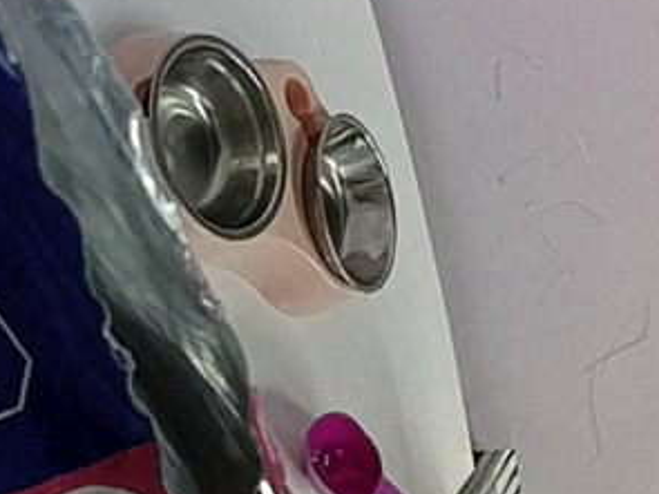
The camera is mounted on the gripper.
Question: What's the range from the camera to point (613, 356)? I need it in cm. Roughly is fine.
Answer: Approximately 83 cm

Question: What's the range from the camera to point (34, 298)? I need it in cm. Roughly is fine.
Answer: Approximately 9 cm

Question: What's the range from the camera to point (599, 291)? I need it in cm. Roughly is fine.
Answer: Approximately 82 cm

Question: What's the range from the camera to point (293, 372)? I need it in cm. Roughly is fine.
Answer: Approximately 59 cm

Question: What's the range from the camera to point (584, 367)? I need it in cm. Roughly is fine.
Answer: Approximately 85 cm

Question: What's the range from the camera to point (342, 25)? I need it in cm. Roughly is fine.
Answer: Approximately 76 cm

